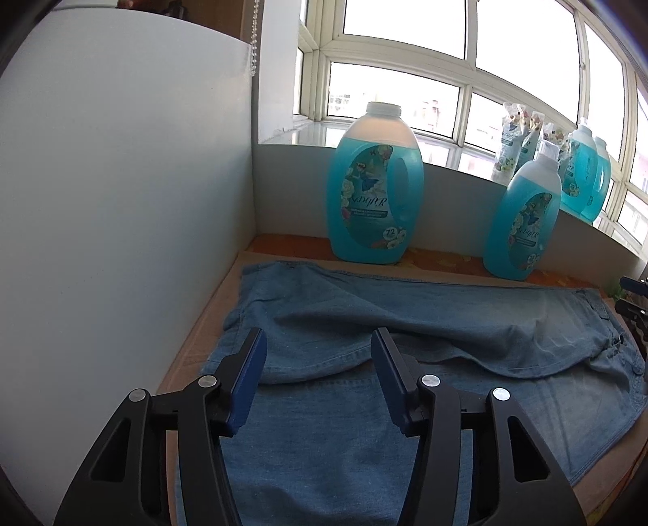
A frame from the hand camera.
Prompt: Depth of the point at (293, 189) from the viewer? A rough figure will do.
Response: Its depth is about 45 centimetres.

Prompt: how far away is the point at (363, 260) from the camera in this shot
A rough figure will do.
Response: The point at (363, 260) sits about 43 centimetres away.

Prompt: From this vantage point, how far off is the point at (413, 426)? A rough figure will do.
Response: Estimated at 6 centimetres.

